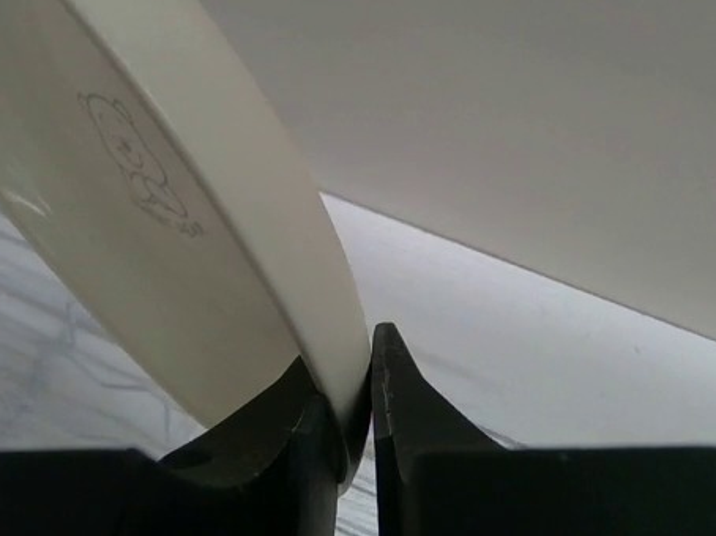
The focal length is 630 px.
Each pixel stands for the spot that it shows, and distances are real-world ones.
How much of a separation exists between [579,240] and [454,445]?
43.0 centimetres

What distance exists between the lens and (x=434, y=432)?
0.082 meters

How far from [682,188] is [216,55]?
0.380 metres

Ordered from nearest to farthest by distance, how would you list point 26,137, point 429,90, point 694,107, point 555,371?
point 26,137
point 694,107
point 429,90
point 555,371

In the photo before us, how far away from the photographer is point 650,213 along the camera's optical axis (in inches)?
16.58

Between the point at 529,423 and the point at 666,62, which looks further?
the point at 529,423

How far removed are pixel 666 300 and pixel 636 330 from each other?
37 mm

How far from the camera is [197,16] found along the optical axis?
87mm

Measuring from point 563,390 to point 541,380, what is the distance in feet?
0.064

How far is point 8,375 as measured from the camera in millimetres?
415

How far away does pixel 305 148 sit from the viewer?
47.8 cm

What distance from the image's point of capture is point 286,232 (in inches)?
3.73

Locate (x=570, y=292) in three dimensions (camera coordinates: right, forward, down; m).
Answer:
(0.182, 0.528, 0.021)

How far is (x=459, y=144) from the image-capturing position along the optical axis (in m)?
0.420

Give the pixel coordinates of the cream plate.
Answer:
[111, 174]

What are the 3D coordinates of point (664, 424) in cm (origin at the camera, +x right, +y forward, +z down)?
(24.8, 49.5, 12.7)

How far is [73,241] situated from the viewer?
0.713 feet

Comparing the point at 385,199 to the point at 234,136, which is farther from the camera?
the point at 385,199
